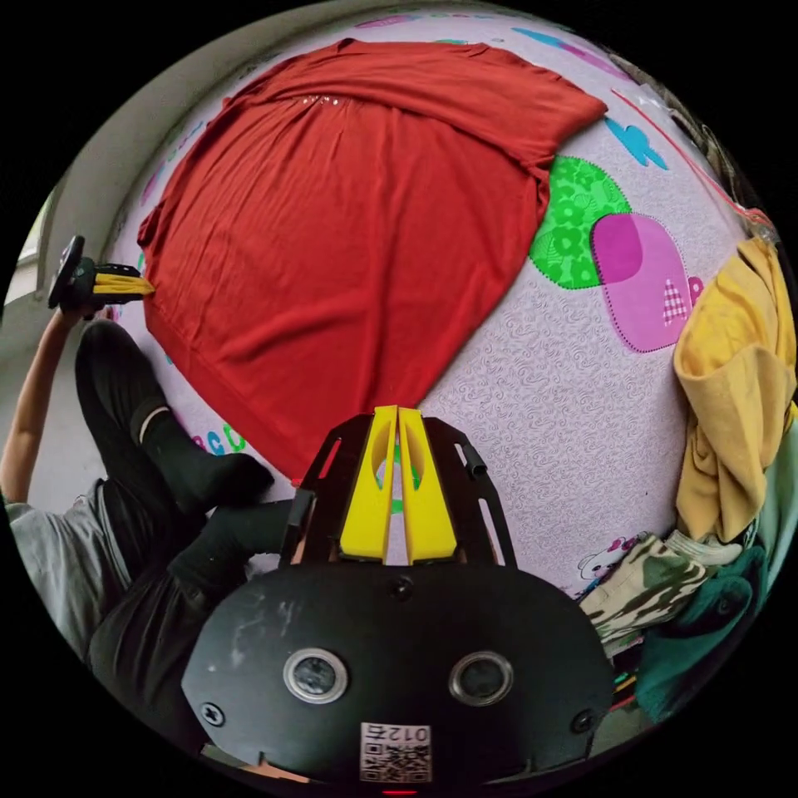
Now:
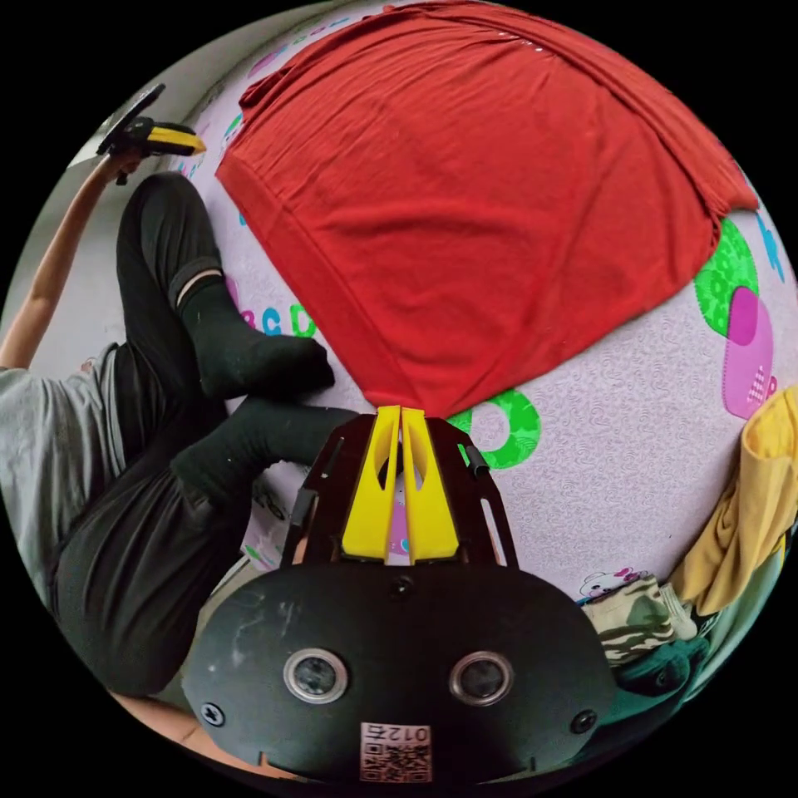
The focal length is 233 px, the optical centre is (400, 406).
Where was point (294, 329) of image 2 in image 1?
[232, 445]
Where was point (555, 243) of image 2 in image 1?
[372, 311]
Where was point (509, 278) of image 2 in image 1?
[349, 358]
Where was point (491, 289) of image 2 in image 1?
[340, 373]
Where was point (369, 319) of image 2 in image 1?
[273, 425]
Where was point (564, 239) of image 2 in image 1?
[378, 303]
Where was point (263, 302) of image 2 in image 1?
[204, 427]
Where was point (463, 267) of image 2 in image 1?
[315, 364]
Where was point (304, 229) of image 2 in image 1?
[210, 364]
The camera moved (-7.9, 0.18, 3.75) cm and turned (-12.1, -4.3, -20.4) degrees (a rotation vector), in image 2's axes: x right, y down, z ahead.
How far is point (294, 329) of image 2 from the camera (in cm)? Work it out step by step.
Same point in image 1: (232, 445)
Lens distortion: too large to triangulate
Estimated depth ~ 22.6 cm
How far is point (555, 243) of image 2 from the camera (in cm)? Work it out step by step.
Same point in image 1: (372, 311)
Lens distortion: too large to triangulate
Estimated depth ~ 11.0 cm
